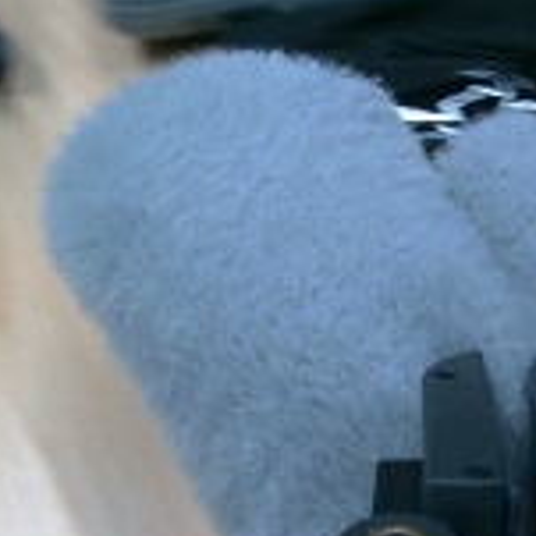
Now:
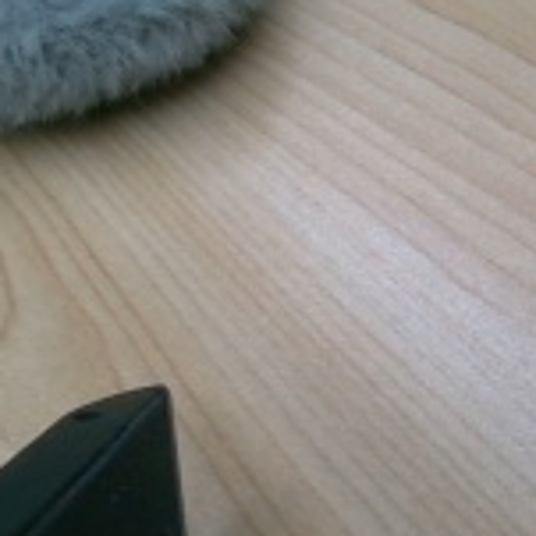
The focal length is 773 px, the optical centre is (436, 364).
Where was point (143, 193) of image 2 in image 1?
out of view
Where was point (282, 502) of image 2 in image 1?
out of view
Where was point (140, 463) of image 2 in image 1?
on the gripper
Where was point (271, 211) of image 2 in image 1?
out of view
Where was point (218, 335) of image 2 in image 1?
out of view
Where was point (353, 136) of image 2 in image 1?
out of view
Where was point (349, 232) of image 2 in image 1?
out of view
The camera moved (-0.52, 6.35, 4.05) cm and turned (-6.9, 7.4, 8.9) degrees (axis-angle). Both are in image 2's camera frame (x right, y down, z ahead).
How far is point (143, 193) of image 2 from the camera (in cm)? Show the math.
Match in image 1: out of view, so can't triangulate
Depth ≈ 13.2 cm
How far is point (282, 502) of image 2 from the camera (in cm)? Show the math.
Match in image 1: out of view, so can't triangulate
Depth ≈ 10.6 cm
